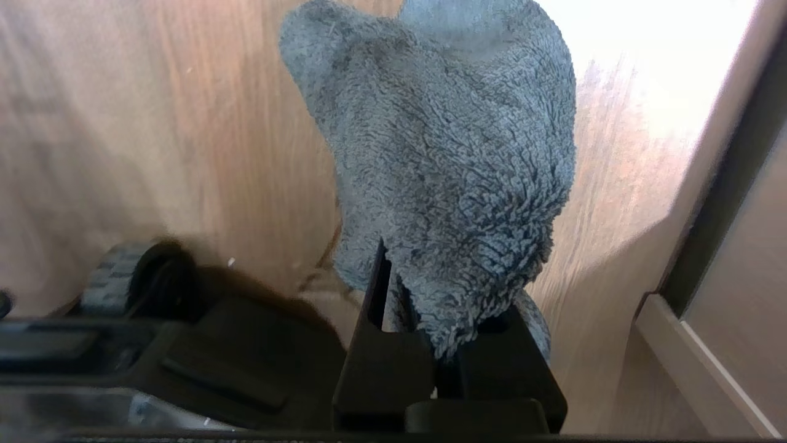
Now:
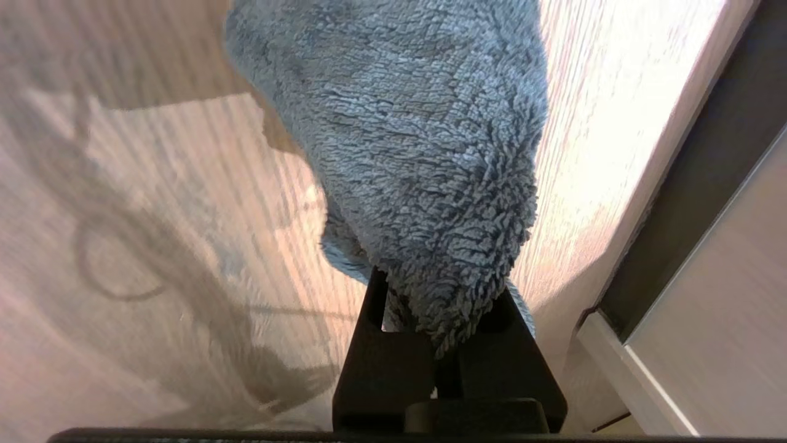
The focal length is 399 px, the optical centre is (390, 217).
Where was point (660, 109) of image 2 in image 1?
[718, 61]
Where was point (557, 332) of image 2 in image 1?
[615, 314]
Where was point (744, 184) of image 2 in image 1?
out of view
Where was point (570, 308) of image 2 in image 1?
[631, 283]
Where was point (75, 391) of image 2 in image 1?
[254, 168]
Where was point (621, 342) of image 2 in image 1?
[677, 318]
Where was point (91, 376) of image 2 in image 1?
[269, 158]
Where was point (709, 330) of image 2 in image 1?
[760, 269]
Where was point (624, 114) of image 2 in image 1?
[686, 55]
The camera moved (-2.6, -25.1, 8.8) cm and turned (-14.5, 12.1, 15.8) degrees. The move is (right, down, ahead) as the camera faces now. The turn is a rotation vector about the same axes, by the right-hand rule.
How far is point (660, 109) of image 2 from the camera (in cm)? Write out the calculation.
Same point in image 1: (718, 61)
Lens distortion: too large to triangulate
Depth by eye ≈ 30.3 cm
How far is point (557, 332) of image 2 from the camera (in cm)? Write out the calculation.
Same point in image 1: (615, 314)
Lens distortion: small
With the camera's turn undone = (615, 314) rotated by (14.5, -12.1, -15.8) degrees = (516, 161)
Parallax in y = 161 - 332 = -171 px
Pixels from centre = 161 - 217 = -56 px
Depth = (focal length × move down - pixels from centre × move ahead) / parallax = (399 × (-25.1) - (-56) × 8.8) / (-171) = (-10014.9 - (-492.8)) / (-171) = -9522.1 / (-171) = 55.7 cm
